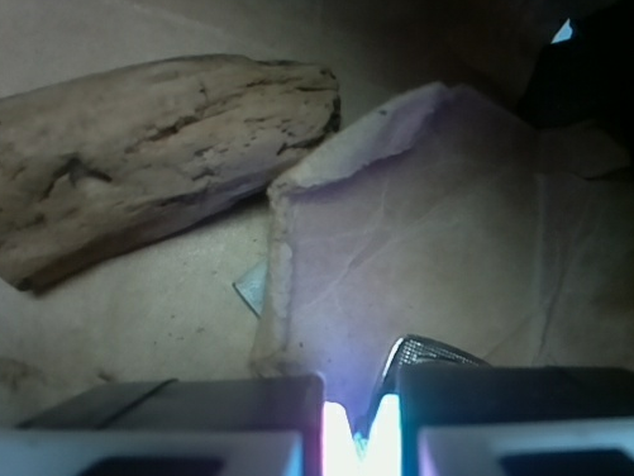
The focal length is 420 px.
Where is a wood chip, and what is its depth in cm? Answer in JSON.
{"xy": [138, 157], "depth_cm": 5.3}
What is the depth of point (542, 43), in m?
0.082
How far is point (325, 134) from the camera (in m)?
0.064
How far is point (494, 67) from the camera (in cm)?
8.5
